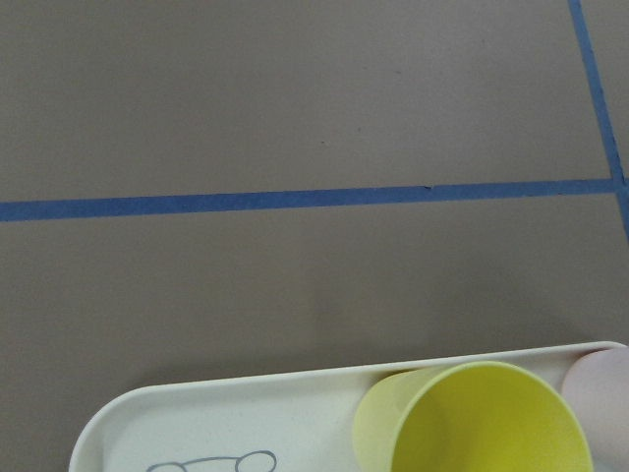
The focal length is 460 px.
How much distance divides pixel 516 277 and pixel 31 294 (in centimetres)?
26.1

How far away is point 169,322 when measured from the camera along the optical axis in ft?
0.755

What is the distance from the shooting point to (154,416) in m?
0.216

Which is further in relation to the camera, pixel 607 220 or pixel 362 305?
pixel 607 220

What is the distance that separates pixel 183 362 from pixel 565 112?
0.285m

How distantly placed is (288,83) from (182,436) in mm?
200

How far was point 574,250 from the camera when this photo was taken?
0.281 m

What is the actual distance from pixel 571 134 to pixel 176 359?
0.919 feet

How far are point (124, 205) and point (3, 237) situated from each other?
0.059 meters

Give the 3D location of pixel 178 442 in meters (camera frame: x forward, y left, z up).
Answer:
(0.216, 0.065, -0.097)

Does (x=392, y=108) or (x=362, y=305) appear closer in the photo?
(x=362, y=305)

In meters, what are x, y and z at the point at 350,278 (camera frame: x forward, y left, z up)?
(0.252, -0.019, -0.022)

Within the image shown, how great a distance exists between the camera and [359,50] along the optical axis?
0.940 feet

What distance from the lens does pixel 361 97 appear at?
27.9 centimetres

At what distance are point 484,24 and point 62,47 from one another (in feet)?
0.865

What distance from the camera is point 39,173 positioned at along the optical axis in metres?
0.235

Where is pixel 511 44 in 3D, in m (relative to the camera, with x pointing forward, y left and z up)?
(0.309, -0.133, 0.131)

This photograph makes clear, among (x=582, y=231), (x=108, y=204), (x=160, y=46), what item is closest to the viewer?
(x=108, y=204)

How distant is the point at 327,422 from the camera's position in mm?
231

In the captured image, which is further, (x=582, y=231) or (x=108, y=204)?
(x=582, y=231)

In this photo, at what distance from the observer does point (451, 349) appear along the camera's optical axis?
253 millimetres

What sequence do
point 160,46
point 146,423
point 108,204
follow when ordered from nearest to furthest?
point 146,423, point 108,204, point 160,46

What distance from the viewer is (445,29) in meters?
0.302
